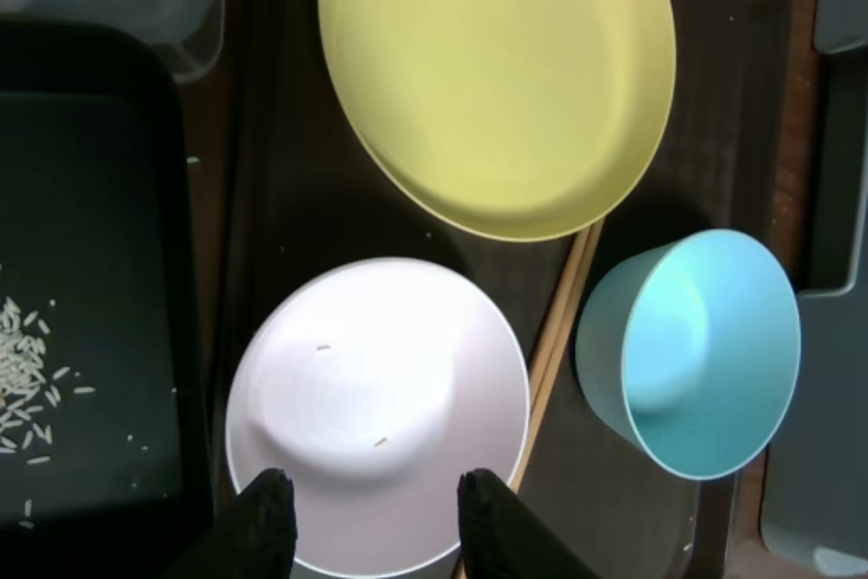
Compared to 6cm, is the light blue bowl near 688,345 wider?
Yep.
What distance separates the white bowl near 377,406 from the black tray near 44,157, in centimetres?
Around 16.5cm.
